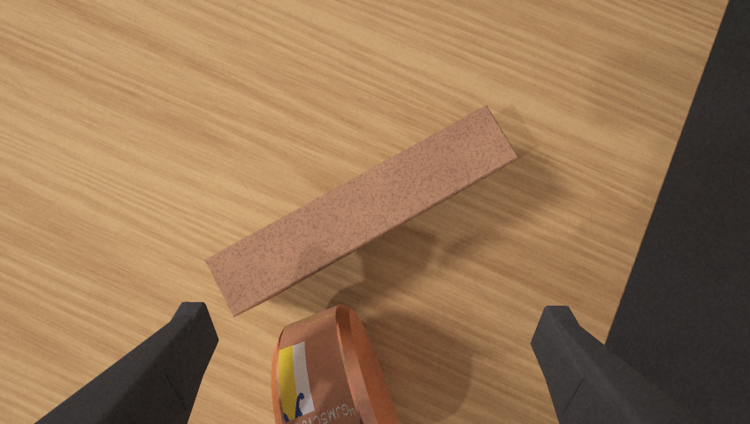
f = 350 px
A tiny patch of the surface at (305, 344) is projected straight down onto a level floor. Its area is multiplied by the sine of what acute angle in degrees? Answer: 33°.
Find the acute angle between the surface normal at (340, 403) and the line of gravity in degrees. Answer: 19°.
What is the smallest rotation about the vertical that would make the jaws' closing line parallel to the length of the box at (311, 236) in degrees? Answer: 30°.
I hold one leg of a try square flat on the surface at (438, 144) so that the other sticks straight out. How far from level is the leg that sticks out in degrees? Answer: 90°.
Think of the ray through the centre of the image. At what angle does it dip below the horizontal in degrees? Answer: 84°.
